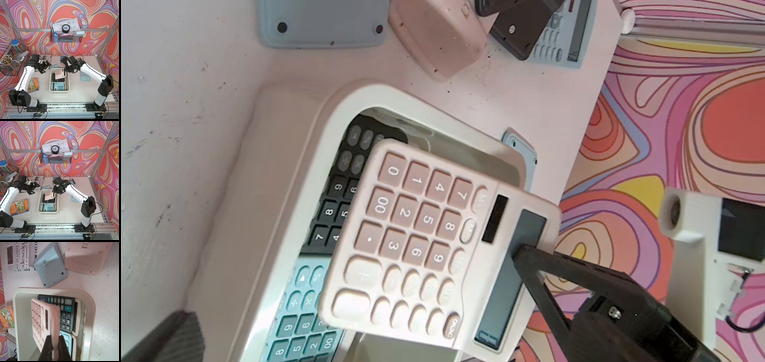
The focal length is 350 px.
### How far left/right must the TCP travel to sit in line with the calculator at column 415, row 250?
8 millimeters to the right.

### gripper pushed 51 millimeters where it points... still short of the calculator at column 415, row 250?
Yep.

